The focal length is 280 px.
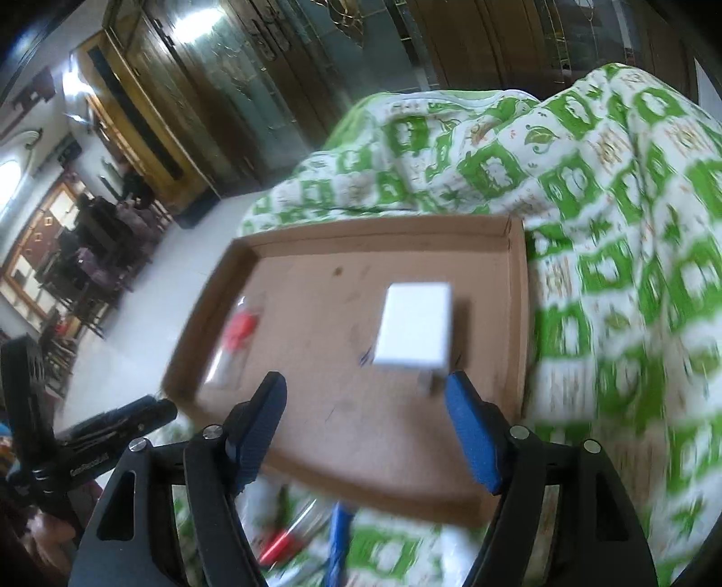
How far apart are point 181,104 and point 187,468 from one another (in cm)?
234.8

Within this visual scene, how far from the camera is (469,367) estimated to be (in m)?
0.170

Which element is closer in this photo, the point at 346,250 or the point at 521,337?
the point at 521,337

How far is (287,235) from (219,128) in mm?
1841

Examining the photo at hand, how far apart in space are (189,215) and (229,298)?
7.848 feet

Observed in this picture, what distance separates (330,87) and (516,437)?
1321 mm

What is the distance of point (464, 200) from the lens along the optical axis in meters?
0.206

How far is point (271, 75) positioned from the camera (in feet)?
3.097

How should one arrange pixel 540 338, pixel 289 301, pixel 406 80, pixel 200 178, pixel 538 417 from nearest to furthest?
1. pixel 538 417
2. pixel 540 338
3. pixel 289 301
4. pixel 406 80
5. pixel 200 178

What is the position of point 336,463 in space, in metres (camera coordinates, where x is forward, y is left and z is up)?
(0.165, 0.018, -0.106)

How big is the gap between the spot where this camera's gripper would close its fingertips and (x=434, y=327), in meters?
0.059

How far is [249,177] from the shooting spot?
176.6 centimetres

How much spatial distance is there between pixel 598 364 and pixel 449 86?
1020 mm

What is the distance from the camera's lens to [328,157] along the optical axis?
0.962 ft

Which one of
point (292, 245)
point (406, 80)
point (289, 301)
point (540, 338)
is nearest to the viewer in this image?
point (540, 338)

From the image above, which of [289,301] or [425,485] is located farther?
[289,301]

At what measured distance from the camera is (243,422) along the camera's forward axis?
0.255 feet

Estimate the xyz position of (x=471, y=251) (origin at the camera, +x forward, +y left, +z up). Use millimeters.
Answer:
(218, -90, 45)

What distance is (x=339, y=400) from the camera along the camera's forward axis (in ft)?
0.622

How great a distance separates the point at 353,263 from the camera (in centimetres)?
25.9

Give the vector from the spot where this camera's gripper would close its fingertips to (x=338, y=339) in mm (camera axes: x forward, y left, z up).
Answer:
(88, 21, 10)

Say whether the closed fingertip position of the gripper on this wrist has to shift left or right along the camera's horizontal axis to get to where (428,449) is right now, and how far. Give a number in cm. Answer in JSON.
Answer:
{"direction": "right", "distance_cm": 3.9}

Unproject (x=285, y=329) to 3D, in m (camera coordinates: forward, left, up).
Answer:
(0.243, 0.070, -0.021)

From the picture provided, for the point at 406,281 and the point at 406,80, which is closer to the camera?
the point at 406,281

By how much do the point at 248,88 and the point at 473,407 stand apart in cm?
168.2

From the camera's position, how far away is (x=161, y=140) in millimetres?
1604

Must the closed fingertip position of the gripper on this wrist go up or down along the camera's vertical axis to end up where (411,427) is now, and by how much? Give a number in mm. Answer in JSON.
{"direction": "down", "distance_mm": 40}
